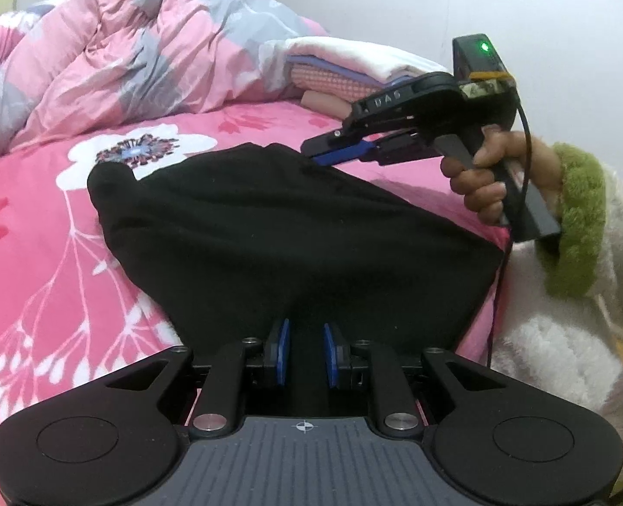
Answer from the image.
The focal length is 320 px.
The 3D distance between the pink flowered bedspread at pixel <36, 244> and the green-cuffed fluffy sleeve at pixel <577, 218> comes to 448 millimeters.
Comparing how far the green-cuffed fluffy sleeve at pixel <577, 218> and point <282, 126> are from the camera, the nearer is the green-cuffed fluffy sleeve at pixel <577, 218>.
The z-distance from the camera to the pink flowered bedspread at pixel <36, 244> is 208 millimeters.
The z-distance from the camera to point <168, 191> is 211 millimeters.
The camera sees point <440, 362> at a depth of 84 millimeters.
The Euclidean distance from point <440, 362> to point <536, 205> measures 192 millimeters.
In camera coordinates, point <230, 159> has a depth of 287 millimeters.
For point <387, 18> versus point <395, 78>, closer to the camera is point <395, 78>.
